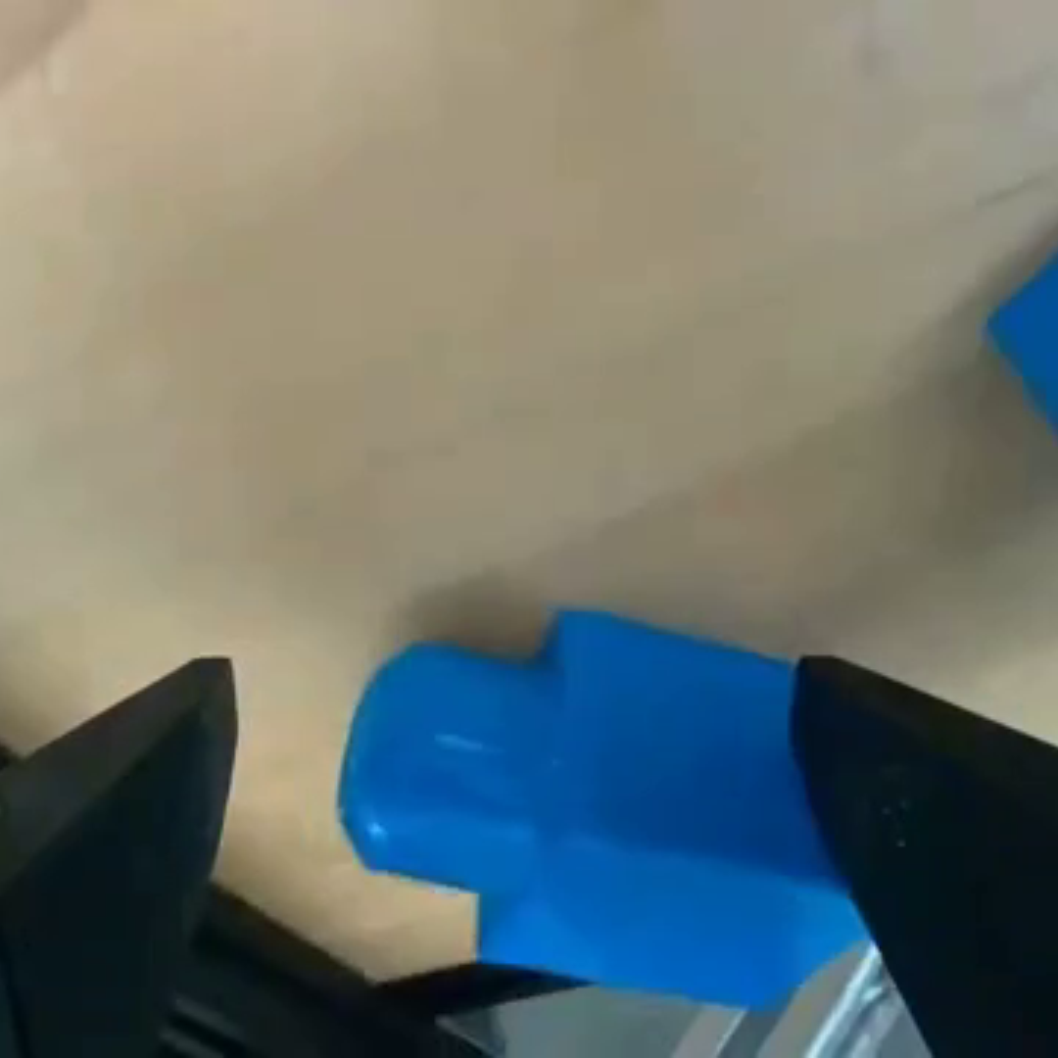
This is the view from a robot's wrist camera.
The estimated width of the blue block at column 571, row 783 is 5.1 centimetres.
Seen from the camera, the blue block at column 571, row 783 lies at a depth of 10.0 centimetres.
